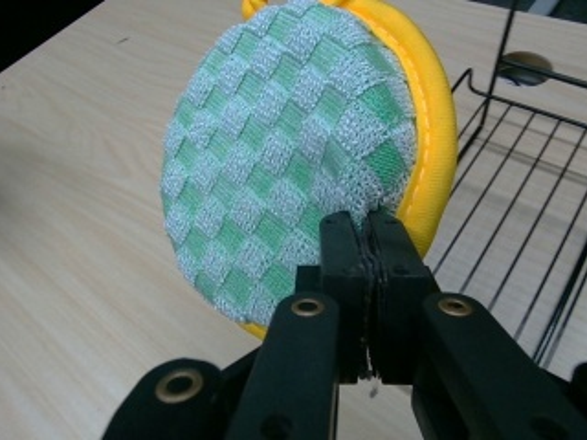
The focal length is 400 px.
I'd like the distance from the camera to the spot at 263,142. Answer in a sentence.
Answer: The spot at 263,142 sits 13.3cm from the camera.
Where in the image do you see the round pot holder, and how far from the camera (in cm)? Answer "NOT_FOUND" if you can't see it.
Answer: 288,160, 12.4cm
